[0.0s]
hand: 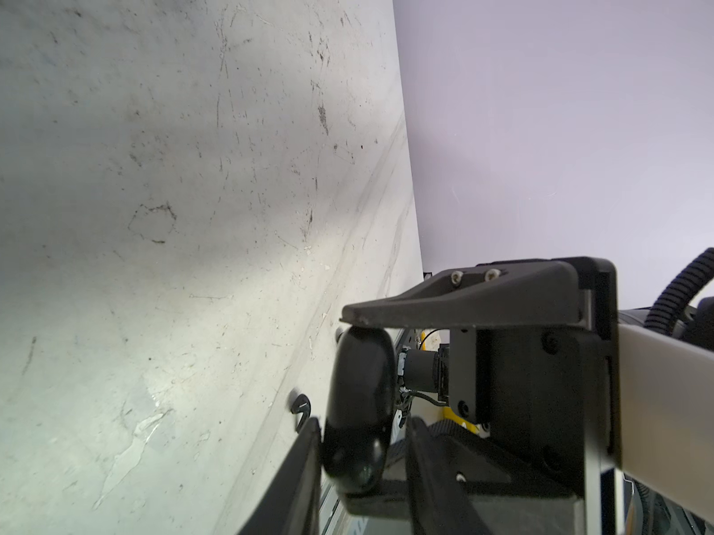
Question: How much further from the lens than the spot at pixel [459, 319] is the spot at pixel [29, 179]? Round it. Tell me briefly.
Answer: It's 1 in farther away.

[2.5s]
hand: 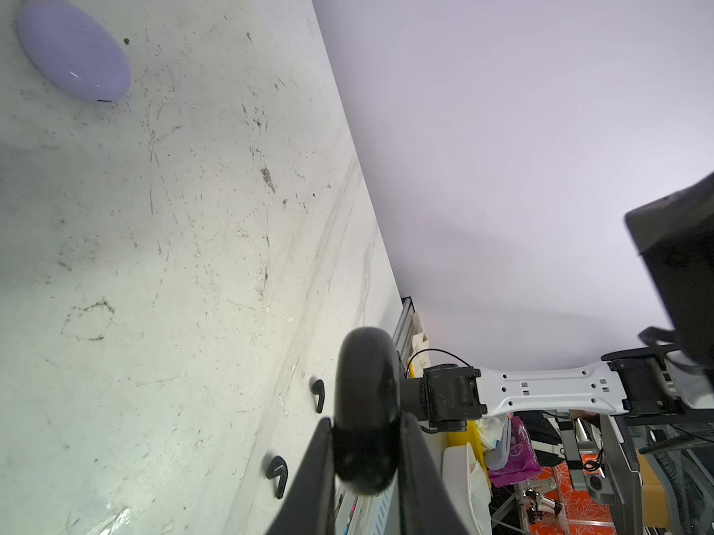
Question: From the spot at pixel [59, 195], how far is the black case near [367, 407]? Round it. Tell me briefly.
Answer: Best guess: 8 in.

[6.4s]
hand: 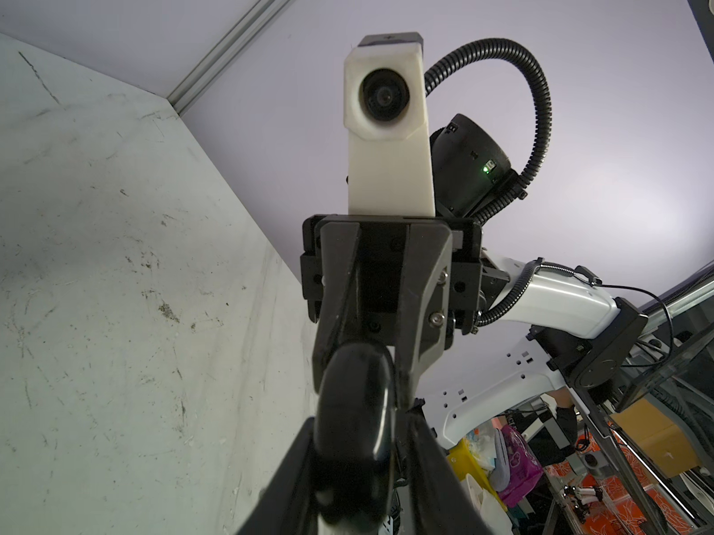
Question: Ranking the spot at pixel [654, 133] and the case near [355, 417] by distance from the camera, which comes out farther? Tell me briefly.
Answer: The spot at pixel [654, 133] is further away.

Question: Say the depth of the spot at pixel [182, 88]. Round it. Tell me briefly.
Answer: Maybe 27 in.

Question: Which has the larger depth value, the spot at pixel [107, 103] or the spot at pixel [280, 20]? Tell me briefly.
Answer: The spot at pixel [280, 20], it's more distant.

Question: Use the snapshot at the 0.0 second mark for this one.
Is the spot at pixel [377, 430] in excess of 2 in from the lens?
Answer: Yes

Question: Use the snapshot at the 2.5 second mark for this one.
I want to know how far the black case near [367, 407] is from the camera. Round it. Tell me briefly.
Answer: Its depth is about 3 in.

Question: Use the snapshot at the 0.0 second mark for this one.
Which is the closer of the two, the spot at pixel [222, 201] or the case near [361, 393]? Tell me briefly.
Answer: It's the case near [361, 393].

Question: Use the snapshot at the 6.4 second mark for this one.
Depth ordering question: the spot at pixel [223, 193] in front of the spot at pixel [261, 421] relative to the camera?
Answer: No

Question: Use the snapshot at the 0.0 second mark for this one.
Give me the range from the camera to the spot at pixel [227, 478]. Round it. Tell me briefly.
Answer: That's 8 in.

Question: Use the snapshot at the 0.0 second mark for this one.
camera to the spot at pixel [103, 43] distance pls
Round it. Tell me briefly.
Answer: Roughly 6 in from the viewpoint.

